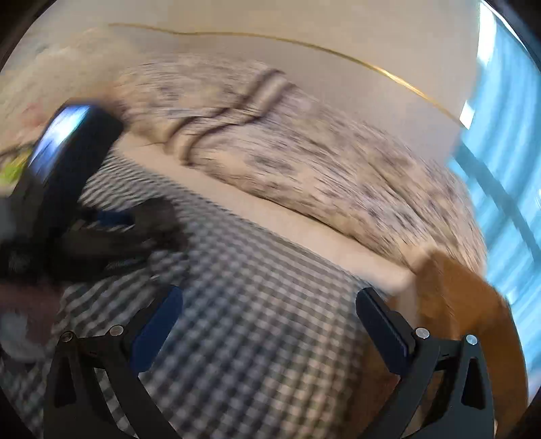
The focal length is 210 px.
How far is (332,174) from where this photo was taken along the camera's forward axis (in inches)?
18.51

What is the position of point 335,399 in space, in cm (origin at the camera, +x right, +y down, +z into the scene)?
(6.9, 18.3, 15.6)

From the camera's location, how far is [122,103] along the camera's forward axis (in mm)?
562

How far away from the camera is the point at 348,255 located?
1.250 feet

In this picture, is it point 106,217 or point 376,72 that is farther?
point 376,72

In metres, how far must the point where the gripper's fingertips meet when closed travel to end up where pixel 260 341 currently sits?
0.120

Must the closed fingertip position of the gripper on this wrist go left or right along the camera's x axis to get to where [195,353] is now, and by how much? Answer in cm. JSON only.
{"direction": "left", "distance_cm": 7.6}

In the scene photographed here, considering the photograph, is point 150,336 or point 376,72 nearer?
point 150,336

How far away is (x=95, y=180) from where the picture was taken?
0.319m

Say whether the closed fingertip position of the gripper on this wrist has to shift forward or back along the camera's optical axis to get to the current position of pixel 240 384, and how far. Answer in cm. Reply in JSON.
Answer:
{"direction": "forward", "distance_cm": 3.1}

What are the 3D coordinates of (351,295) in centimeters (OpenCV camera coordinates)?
(12.5, 10.5, 29.0)

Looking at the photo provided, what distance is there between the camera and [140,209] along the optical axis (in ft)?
0.646

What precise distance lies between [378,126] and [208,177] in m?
0.970

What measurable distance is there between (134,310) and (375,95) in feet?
4.163

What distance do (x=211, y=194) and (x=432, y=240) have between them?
0.518 m

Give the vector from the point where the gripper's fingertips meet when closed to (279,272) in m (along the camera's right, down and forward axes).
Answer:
(0.012, 0.030, 0.169)

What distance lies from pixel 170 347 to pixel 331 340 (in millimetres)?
187

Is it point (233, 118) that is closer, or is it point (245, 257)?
point (245, 257)

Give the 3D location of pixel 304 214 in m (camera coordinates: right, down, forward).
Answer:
(0.075, -0.026, 0.455)

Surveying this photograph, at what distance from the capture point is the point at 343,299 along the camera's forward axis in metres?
0.281

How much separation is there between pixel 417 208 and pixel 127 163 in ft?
2.470

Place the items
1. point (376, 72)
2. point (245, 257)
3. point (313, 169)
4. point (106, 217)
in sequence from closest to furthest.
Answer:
1. point (106, 217)
2. point (245, 257)
3. point (313, 169)
4. point (376, 72)

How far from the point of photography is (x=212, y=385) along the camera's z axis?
15.1 centimetres

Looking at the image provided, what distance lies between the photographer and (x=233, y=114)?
0.637 metres

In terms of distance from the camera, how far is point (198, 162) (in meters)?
0.481

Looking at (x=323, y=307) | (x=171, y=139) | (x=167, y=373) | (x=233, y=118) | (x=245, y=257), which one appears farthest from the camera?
(x=233, y=118)

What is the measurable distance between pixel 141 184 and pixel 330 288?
0.401 metres
